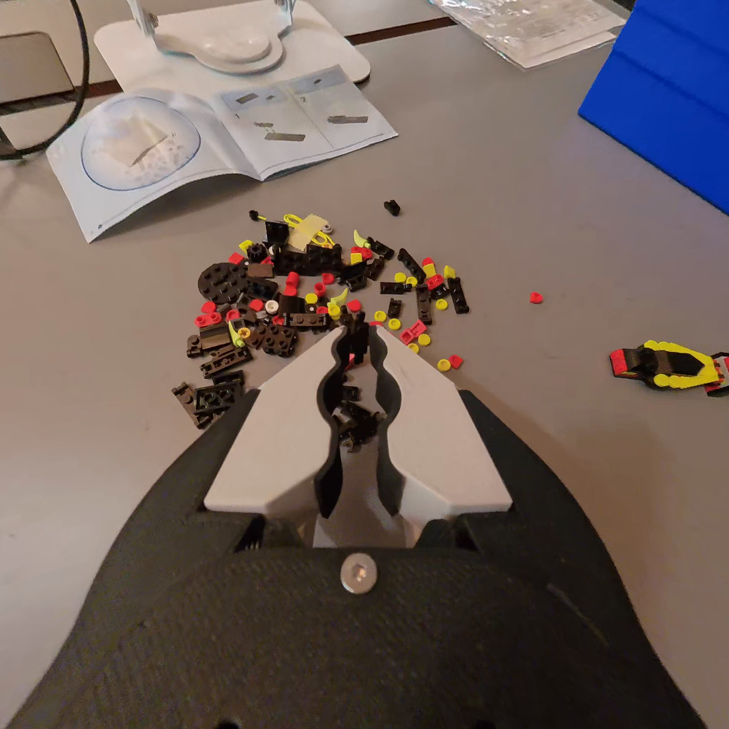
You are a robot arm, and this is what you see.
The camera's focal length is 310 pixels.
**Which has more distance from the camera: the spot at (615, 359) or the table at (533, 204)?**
table at (533, 204)

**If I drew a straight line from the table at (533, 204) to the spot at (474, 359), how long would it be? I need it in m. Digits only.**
0.165

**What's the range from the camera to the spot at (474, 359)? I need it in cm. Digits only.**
20.2

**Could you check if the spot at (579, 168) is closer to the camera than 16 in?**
yep

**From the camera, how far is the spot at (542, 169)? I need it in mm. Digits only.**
283

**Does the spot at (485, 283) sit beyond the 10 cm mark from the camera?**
yep

